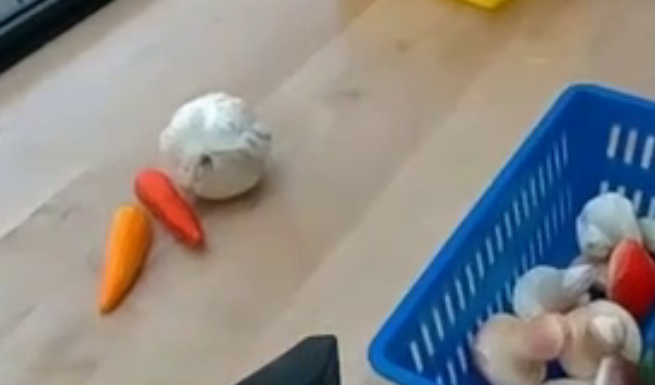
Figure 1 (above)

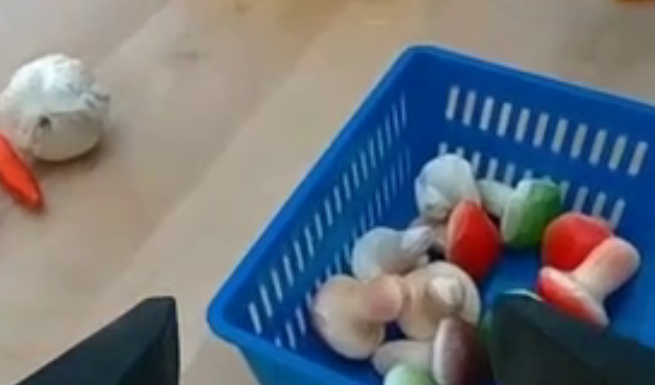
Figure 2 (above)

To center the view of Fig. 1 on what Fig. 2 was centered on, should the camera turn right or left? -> Right.
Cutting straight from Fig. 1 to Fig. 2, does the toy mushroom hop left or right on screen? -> Left.
